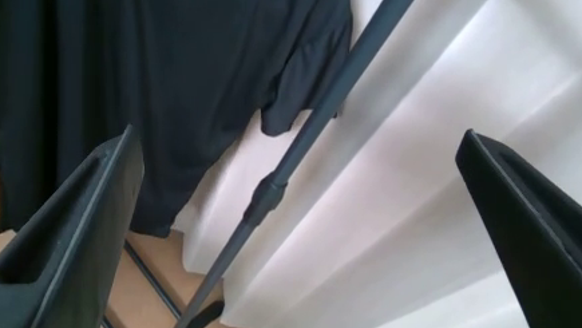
(1) Pixel <196, 166> from pixel <396, 46>, distance in m? Tell me briefly.
Solution: It comes to 0.383 m.
(2) Find the depth of pixel <122, 27>. Answer in m. Tell me briefly.
Solution: 0.545 m from the camera.
(3) In three-dimensional space, how far apart are pixel <118, 117> and pixel <157, 159> in m? Tell me briefly.
Solution: They're about 0.121 m apart.
